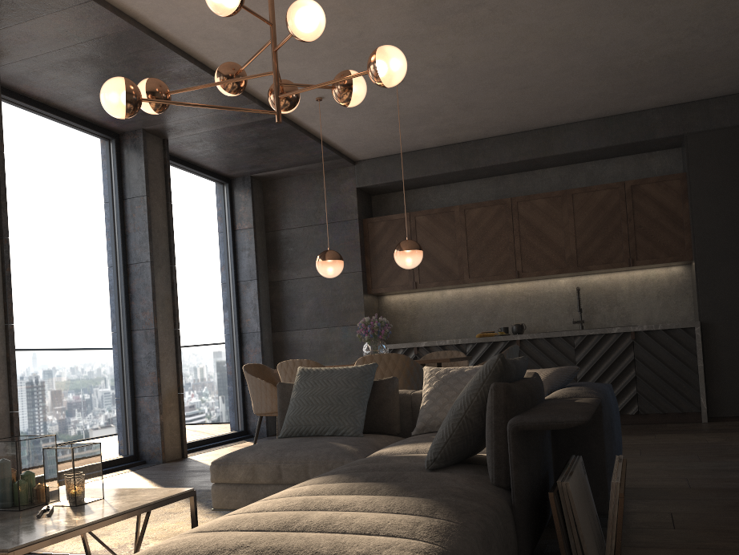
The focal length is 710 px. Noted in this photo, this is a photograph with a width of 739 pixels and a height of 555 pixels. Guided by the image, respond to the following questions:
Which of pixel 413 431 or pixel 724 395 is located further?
pixel 724 395

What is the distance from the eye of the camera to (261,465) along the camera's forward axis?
347cm

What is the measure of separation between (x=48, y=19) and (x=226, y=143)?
268 cm

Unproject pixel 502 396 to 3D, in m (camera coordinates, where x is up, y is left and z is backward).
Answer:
(-0.40, -0.44, -2.34)

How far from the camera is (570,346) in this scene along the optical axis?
7072 millimetres

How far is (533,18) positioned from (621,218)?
2.86 m

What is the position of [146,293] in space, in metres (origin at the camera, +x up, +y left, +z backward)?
(-0.15, 2.00, -6.33)

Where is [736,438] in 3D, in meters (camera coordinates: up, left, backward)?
(-1.25, -2.85, -5.44)

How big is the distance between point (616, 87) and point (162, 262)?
4376 mm

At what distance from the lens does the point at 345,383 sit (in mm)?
4014

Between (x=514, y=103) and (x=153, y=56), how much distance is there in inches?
128

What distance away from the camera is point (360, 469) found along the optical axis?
8.67 feet

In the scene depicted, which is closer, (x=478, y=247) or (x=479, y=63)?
(x=479, y=63)

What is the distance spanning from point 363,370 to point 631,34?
10.9 feet

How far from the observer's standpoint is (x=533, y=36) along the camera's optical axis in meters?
5.34

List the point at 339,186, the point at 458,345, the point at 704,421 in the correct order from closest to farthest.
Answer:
the point at 704,421
the point at 458,345
the point at 339,186

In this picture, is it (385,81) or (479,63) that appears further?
(479,63)

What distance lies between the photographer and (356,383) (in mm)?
4005

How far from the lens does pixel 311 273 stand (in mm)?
8261

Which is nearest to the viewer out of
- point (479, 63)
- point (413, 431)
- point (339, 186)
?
point (413, 431)

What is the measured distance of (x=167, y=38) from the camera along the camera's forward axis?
4955 mm

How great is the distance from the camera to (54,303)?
561cm

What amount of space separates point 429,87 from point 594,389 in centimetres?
365
